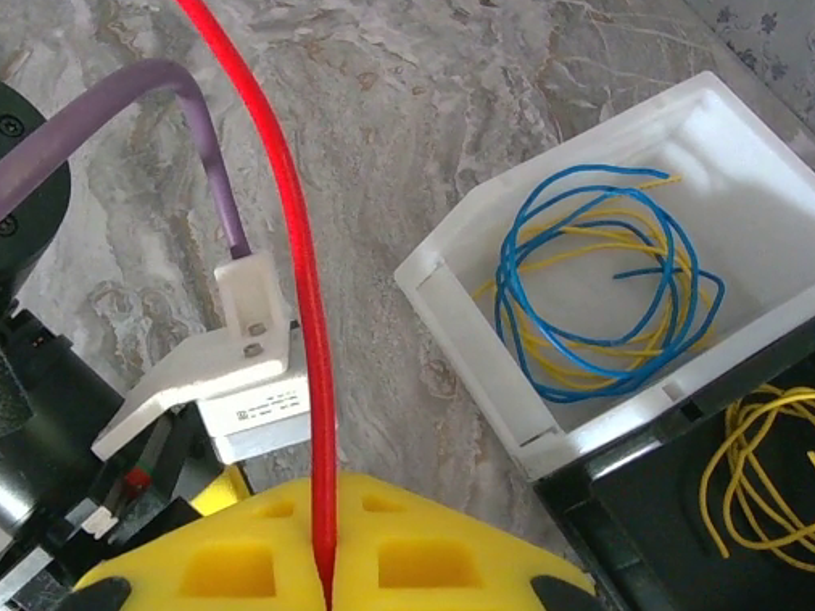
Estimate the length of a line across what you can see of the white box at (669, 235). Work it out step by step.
Physical size ~ 18.5 cm
Opposite edges: (458, 371), (794, 156)
Size in pixels = sqrt((794 - 458)**2 + (371 - 156)**2) = 399 px
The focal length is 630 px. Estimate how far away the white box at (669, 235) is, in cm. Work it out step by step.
Depth = focal length * physical size / size in pixels = 630 * 18.5 / 399 = 29.2 cm
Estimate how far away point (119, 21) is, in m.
0.445
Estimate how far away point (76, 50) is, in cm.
43.7
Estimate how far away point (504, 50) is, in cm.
42.1
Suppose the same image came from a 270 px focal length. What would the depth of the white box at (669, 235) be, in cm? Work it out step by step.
Depth = focal length * physical size / size in pixels = 270 * 18.5 / 399 = 12.5 cm
